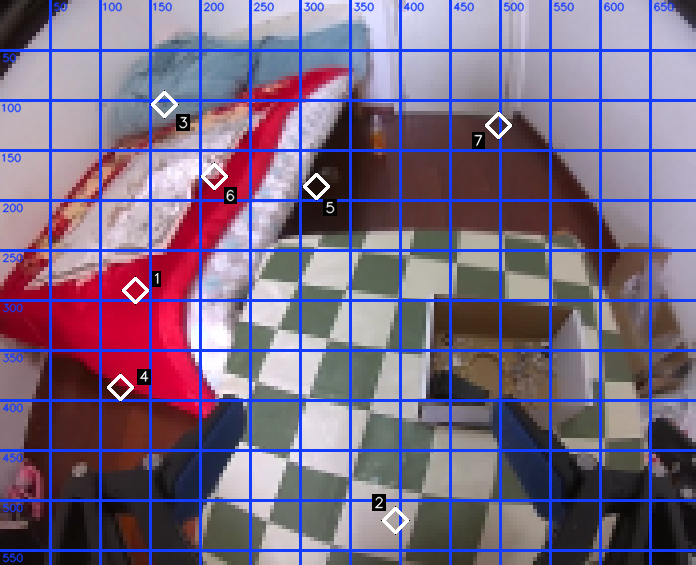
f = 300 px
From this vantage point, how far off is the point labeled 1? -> ~0.431 m
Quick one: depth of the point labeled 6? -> ~0.660 m
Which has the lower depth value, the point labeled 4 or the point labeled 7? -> the point labeled 4
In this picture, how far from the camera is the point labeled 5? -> ~1.453 m
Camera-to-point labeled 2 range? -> ~0.232 m
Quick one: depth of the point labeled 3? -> ~1.321 m
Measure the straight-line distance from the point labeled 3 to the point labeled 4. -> ~1.559 m
